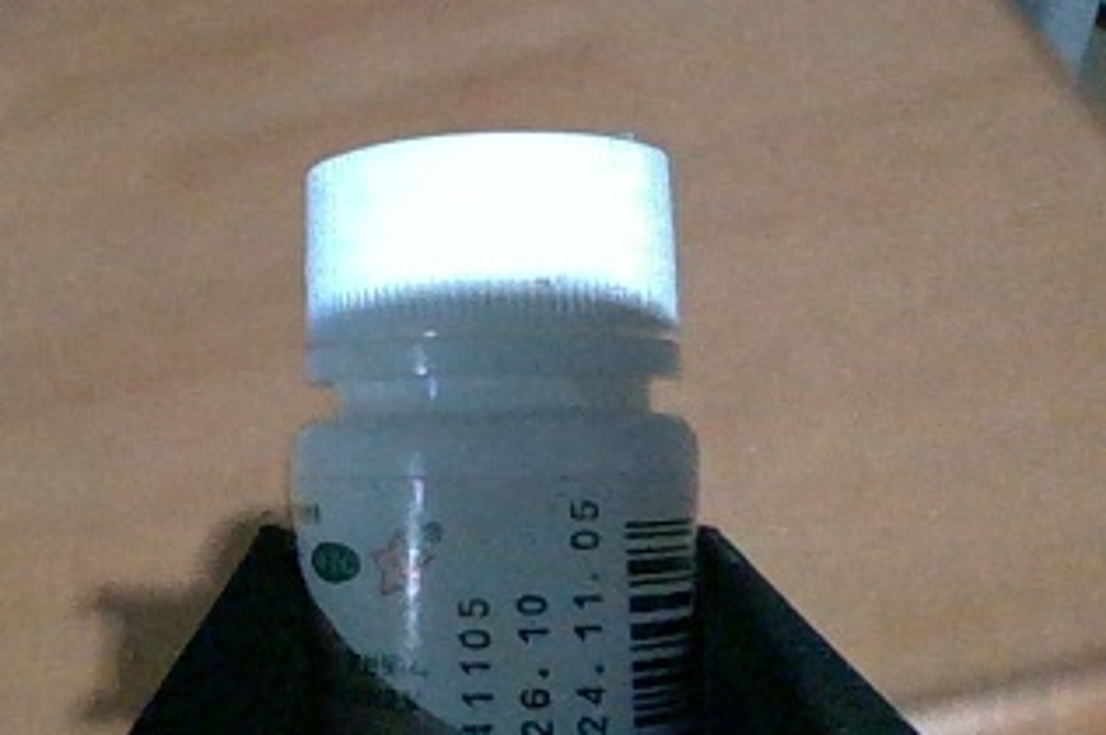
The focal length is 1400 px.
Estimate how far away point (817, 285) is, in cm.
27.8
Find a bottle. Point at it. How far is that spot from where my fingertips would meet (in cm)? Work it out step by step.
Where the fingertips would meet: at (477, 585), depth ≈ 10.0 cm
Bottle: at (495, 484), depth ≈ 8.4 cm
Ahead = object depth − fingertip depth = 8.4 − 10.0 = -1.6 cm
Right of the fingertips ≈ 0.0 cm
Down from the fingertips ≈ -1.0 cm
Distance = √(ahead² + right² + down²) = √((-1.6)² + 0.0² + (-1.0)²) = 1.9 cm
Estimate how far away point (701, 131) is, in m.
0.31
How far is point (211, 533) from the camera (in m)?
0.27
